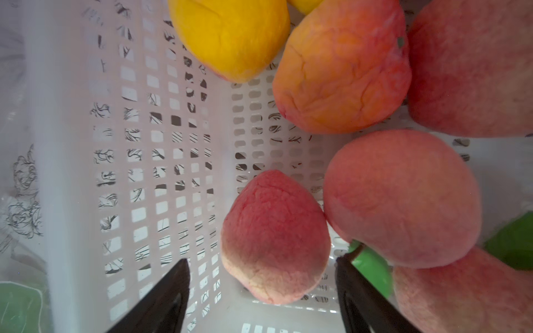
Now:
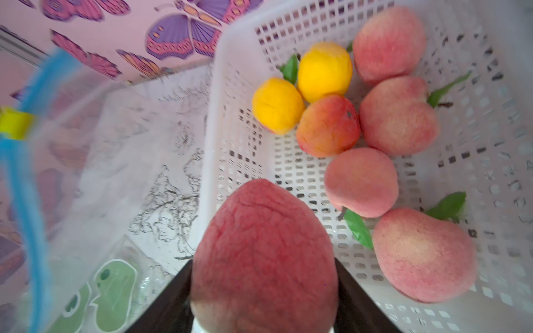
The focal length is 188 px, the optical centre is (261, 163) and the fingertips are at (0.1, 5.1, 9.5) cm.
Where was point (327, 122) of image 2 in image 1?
[356, 66]
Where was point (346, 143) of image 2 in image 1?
[381, 116]
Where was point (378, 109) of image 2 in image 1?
[488, 37]
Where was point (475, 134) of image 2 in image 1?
out of view
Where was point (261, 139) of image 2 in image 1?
[204, 89]
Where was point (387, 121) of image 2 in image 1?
[507, 70]
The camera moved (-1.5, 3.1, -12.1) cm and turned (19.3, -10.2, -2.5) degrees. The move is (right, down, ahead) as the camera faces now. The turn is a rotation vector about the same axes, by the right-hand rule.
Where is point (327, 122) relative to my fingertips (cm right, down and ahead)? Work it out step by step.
Same point in image 1: (356, 66)
Lens distortion: small
Corrected for the turn = (356, 66) rotated by (-19.3, 10.2, 2.5) degrees = (392, 135)
Disparity in x = 392 - 327 = 65 px
Pixels from centre = 392 - 261 = 131 px
Depth = (focal length × move right - pixels from centre × move ahead) / disparity = (188 × (-1.5) - 131 × (-12.1)) / 65 = (-282 - (-1585.1)) / 65 = 1303.1 / 65 = 20.0 cm
Right of the camera ≈ 6.9 cm
Down from the camera ≈ -4.1 cm
From the fingertips = (right, down, depth) - fingertips = (6.9, -4.1, 20.0) - (0.1, 5.1, 9.5) = (6.8, -9.2, 10.5) cm
Between the fingers? no
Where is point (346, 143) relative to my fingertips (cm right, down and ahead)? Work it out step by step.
Same point in image 1: (381, 116)
Lens distortion: small
Corrected for the turn = (381, 116) rotated by (-19.3, 10.2, 2.5) degrees = (432, 185)
Disparity in x = 432 - 346 = 86 px
Pixels from centre = 432 - 261 = 171 px
Depth = (focal length × move right - pixels from centre × move ahead) / disparity = (188 × (-1.5) - 171 × (-12.1)) / 86 = (-282 - (-2069.1)) / 86 = 1787.1 / 86 = 20.8 cm
Right of the camera ≈ 9.3 cm
Down from the camera ≈ -2.1 cm
From the fingertips = (right, down, depth) - fingertips = (9.3, -2.1, 20.8) - (0.1, 5.1, 9.5) = (9.2, -7.2, 11.3) cm
Between the fingers? no
